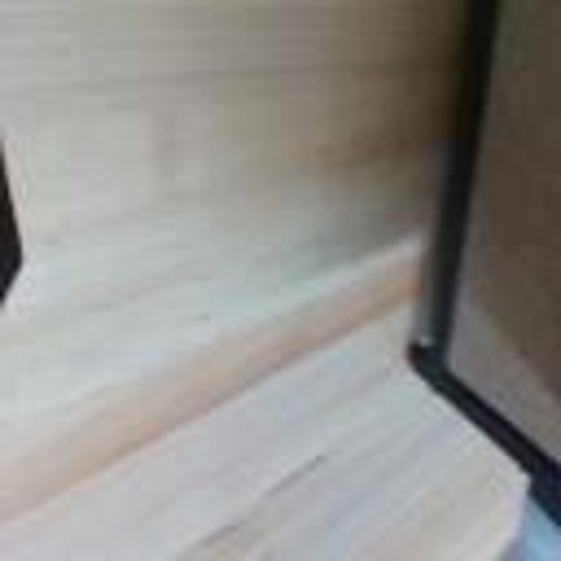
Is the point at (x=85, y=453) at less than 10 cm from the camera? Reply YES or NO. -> NO
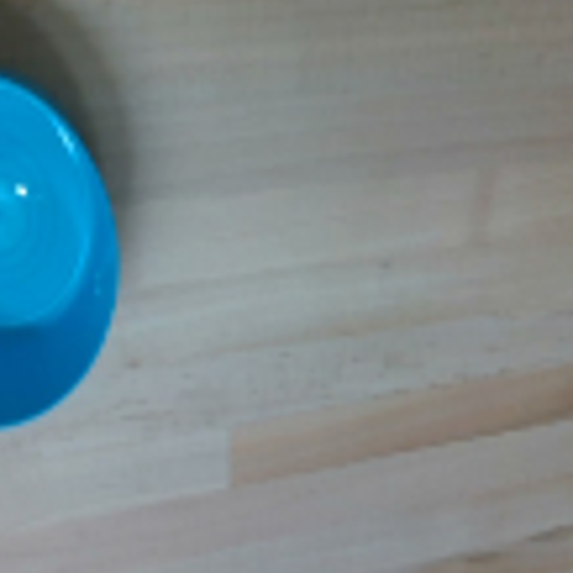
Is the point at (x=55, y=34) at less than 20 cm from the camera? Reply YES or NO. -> NO
